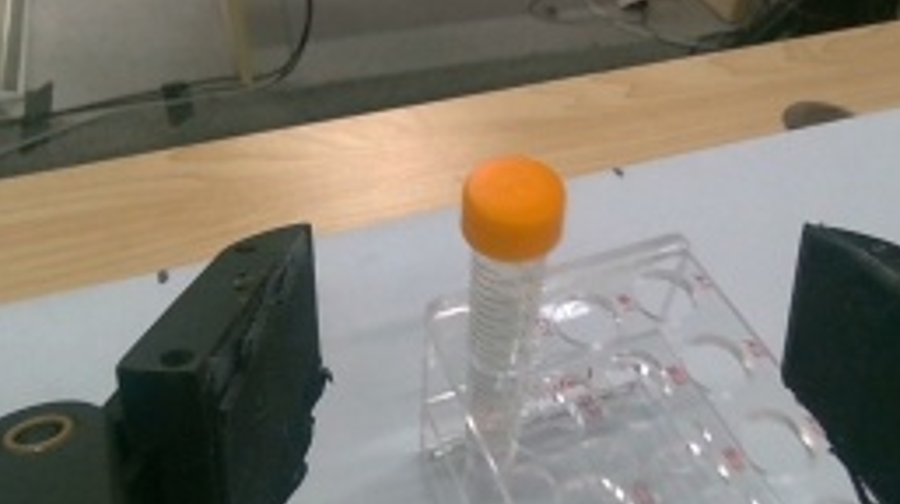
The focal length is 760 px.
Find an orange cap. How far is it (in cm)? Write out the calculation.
Position in the image: (516, 187)
Edge pixels: (464, 210), (562, 210)
Size in the image = 562 - 464 = 98 px
Physical size: about 1.9 cm
Depth = focal length * physical size / size in the image = 760 * 1.9 / 98 = 14.7 cm
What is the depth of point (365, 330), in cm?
27.9
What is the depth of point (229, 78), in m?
1.571
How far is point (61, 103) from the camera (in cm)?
149.0
